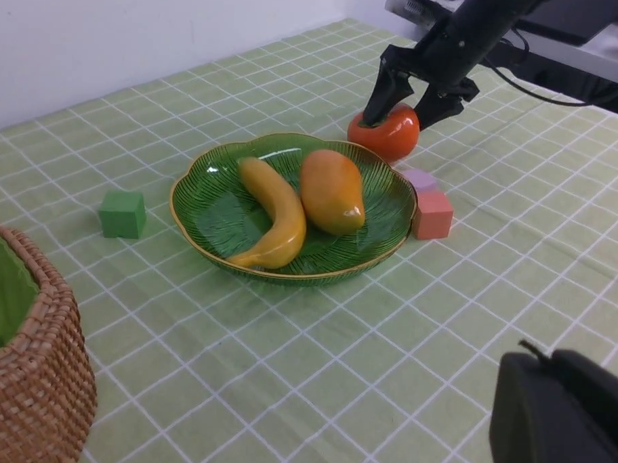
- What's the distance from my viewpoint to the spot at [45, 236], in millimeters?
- approx. 634 millimeters
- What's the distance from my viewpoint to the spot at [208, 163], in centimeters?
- approx. 67.2 centimeters
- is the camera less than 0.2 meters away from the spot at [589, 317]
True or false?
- false
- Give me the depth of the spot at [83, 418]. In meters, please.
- approx. 0.429 meters
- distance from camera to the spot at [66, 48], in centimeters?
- approx. 80.2 centimeters
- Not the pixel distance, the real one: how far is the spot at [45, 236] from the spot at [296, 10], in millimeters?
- approx. 659 millimeters
